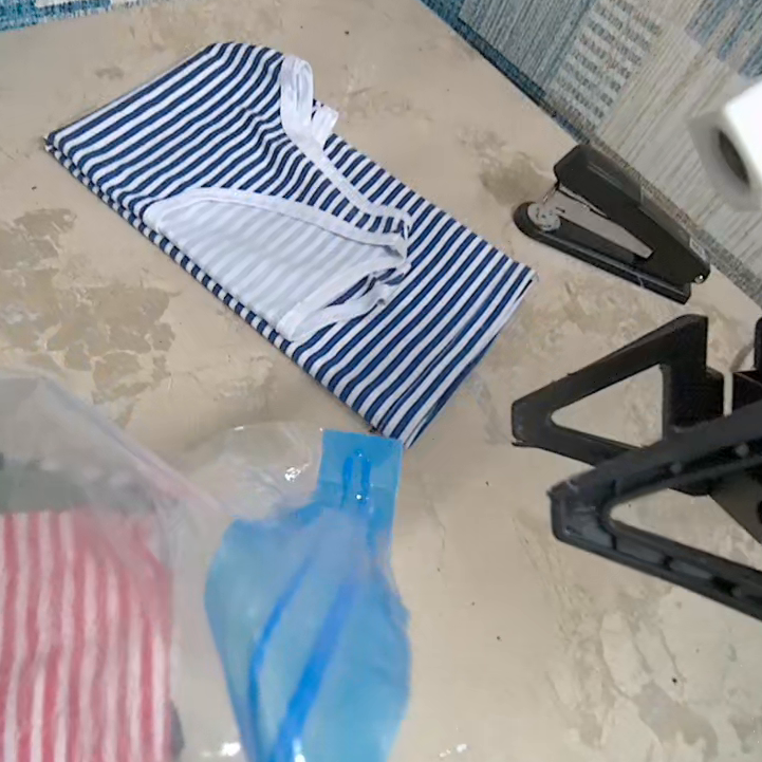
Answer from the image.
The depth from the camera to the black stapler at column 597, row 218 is 21.8in.
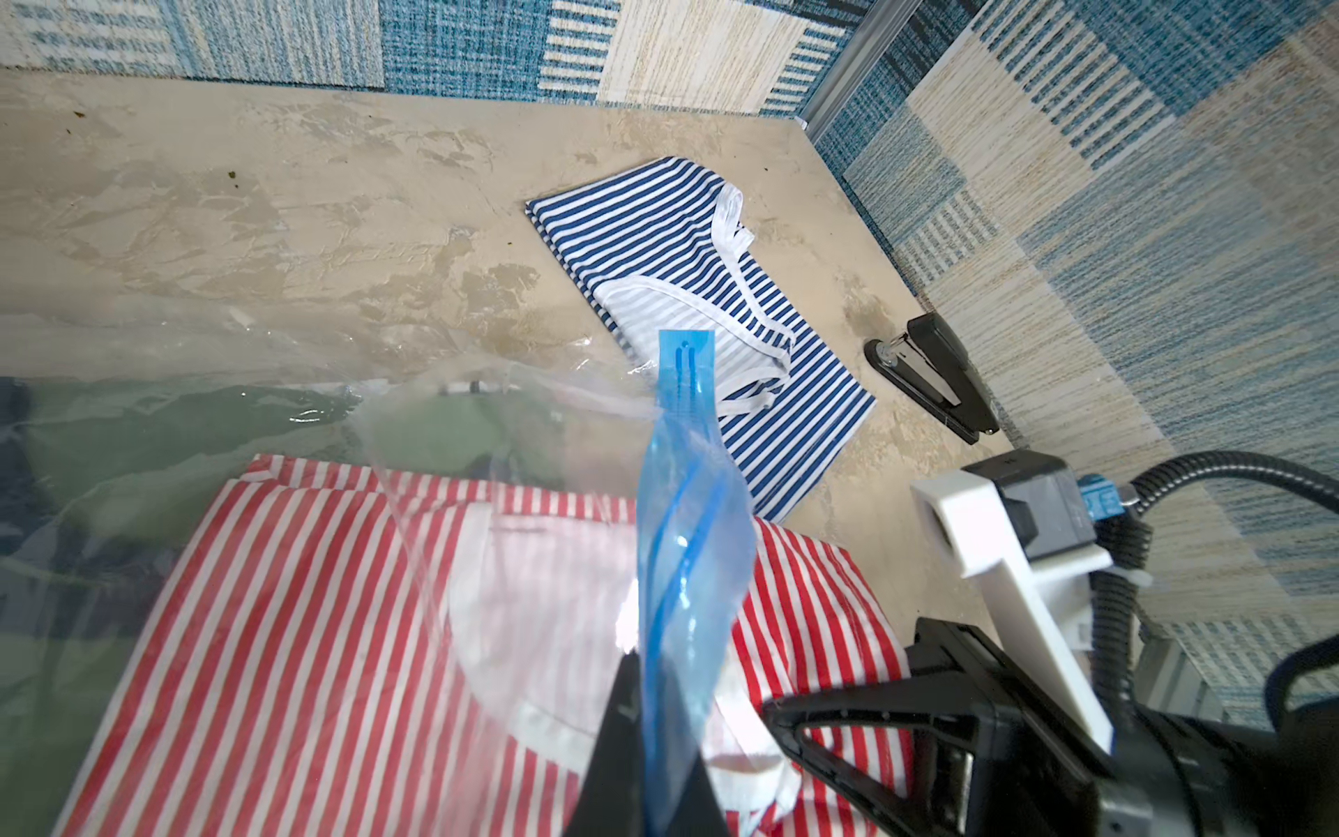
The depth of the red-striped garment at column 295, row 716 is 7.3in.
